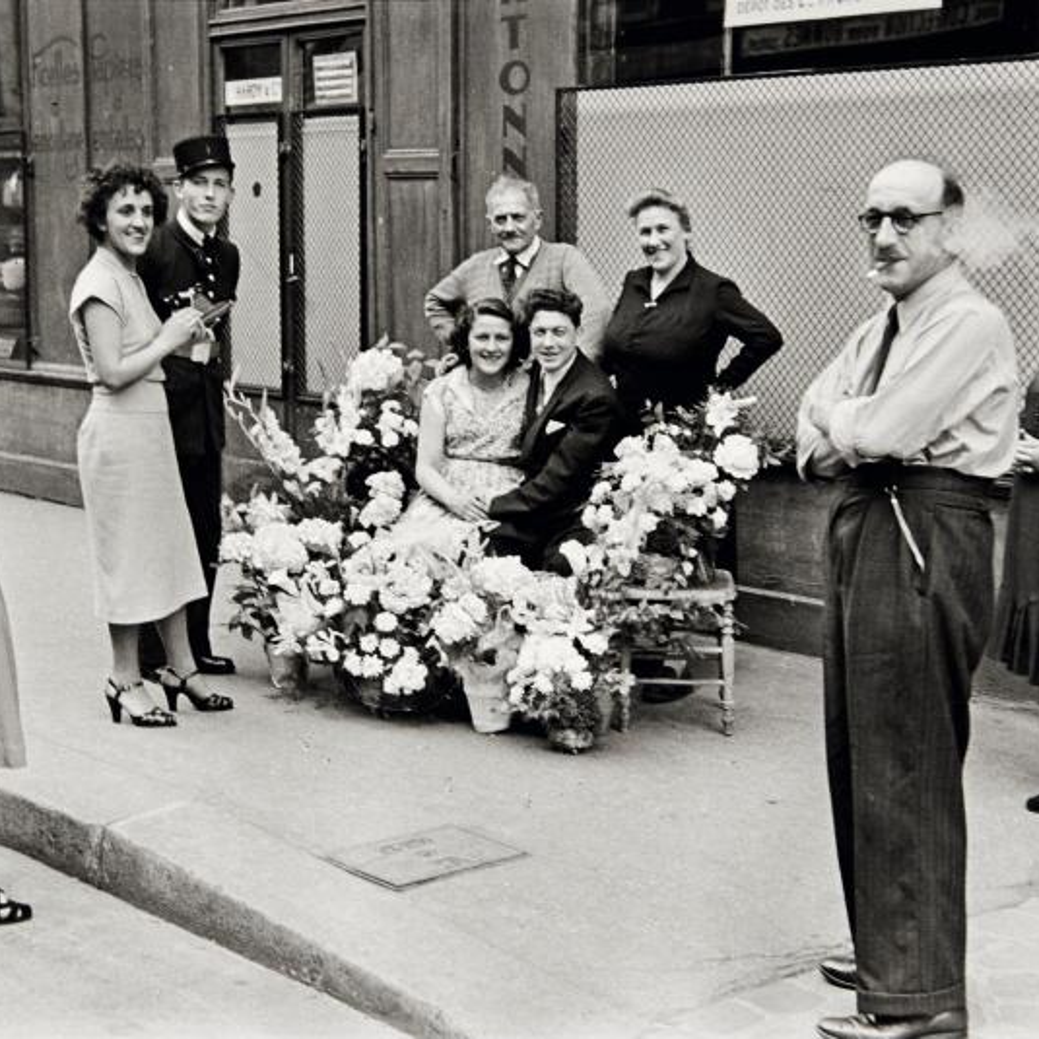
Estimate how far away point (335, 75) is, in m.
10.41
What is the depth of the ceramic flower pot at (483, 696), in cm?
669.9
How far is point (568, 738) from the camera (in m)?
6.48
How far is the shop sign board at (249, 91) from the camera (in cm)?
1102.3
